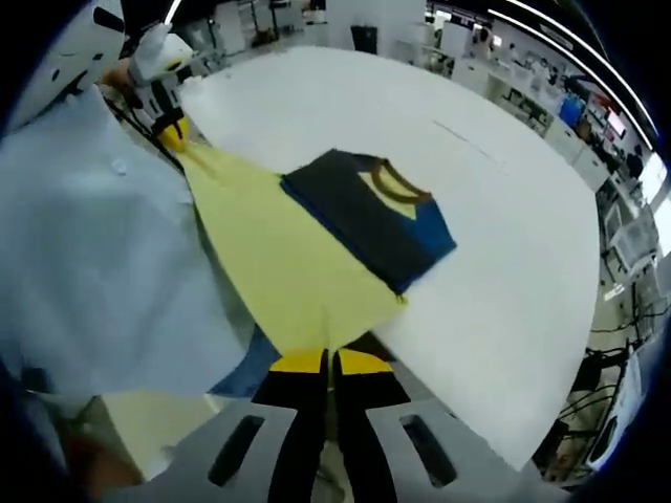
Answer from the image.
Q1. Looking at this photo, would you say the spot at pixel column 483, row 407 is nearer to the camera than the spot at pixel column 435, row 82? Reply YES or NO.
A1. YES.

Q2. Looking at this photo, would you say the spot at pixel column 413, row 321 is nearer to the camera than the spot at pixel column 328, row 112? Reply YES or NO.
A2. YES.

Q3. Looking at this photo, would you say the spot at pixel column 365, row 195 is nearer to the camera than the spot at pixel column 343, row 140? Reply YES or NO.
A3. YES.

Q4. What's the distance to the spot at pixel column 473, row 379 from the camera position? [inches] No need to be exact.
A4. About 10 inches.

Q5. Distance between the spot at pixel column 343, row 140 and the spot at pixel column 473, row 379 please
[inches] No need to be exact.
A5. I get 22 inches.

